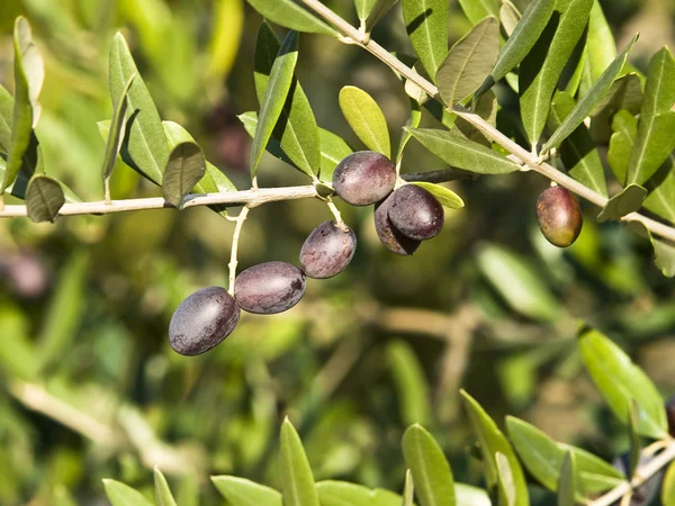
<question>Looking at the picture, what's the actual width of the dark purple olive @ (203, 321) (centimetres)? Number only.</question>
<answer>1.4</answer>
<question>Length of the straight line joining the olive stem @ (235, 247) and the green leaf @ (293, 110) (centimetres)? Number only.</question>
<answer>4.0</answer>
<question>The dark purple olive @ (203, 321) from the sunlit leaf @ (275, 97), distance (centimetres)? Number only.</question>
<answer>6.0</answer>
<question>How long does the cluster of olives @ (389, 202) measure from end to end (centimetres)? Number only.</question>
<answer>2.9</answer>
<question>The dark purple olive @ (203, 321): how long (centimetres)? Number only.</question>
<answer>2.0</answer>
